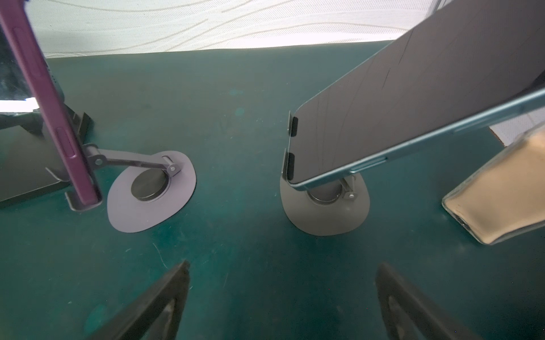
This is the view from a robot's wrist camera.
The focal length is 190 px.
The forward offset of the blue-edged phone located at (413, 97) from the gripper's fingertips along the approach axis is 1.1 inches.
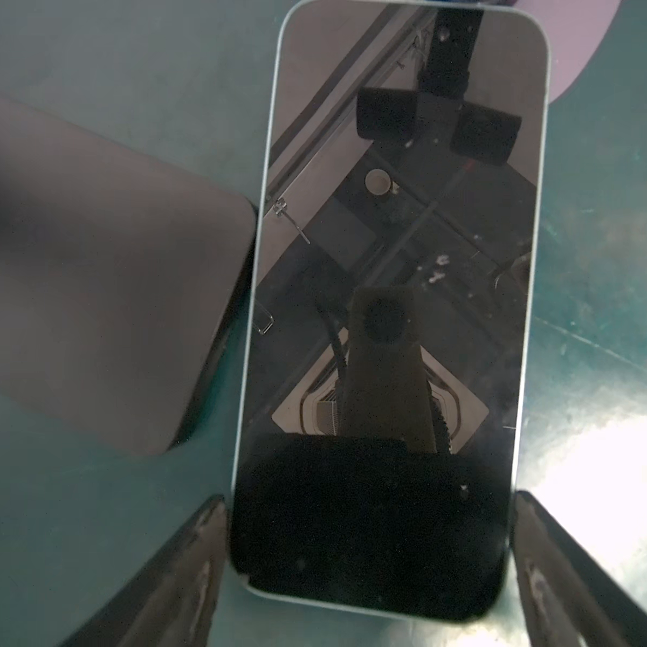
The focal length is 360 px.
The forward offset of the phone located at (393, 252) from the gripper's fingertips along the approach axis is 1.1 inches.
